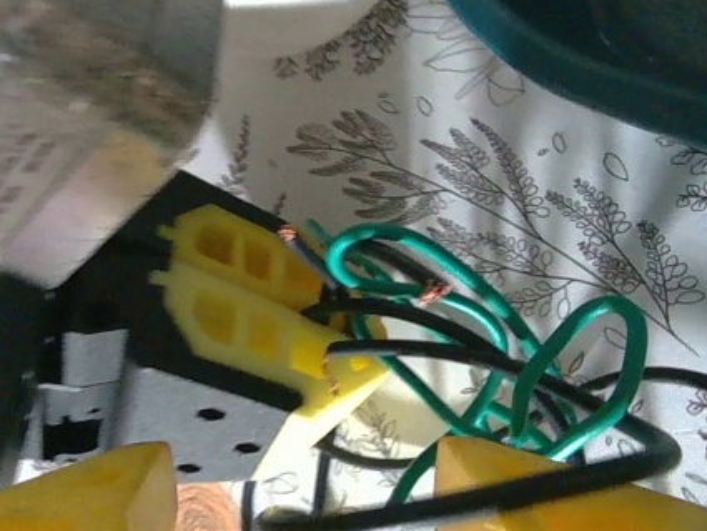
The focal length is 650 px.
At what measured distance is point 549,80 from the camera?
85 millimetres

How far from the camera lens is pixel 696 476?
13.9 centimetres

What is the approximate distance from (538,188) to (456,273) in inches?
1.09

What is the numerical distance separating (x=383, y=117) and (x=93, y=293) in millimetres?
89

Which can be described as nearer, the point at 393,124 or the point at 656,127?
the point at 656,127

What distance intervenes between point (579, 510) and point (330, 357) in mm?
73

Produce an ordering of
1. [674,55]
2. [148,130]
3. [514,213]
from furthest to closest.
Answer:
[514,213]
[674,55]
[148,130]

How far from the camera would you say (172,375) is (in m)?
0.113

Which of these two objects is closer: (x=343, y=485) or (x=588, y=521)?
(x=588, y=521)

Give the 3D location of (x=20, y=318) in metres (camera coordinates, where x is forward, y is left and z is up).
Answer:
(0.107, 0.057, -0.009)

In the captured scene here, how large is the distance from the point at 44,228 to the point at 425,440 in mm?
113

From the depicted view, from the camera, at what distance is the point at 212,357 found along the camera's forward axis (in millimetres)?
121

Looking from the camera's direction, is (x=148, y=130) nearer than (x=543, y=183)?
Yes

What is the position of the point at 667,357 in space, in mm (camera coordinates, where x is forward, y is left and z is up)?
(140, -64, -19)

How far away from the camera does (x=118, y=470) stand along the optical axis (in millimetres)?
80

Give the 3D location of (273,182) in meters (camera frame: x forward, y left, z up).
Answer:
(0.188, 0.024, 0.024)

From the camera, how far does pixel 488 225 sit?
15.8 cm

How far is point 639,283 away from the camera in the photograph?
0.142 metres

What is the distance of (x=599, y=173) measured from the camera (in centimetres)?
14.5

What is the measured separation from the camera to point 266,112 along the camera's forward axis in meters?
0.188

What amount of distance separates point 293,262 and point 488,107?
0.059 metres

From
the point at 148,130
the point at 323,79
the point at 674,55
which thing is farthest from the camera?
the point at 323,79

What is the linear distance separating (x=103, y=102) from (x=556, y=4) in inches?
3.71
